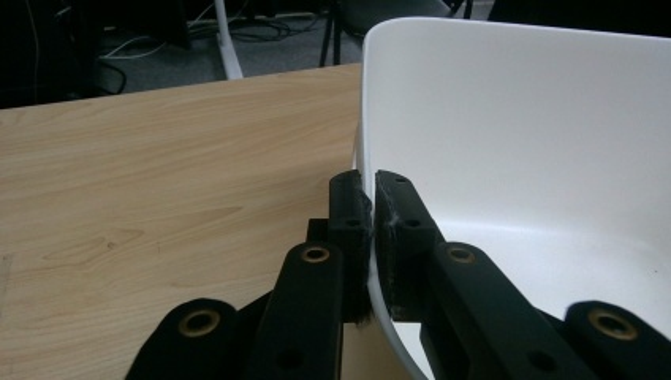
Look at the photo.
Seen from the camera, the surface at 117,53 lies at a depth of 1.62 metres.
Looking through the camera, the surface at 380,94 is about 0.20 metres away.
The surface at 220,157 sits 0.31 metres from the camera.
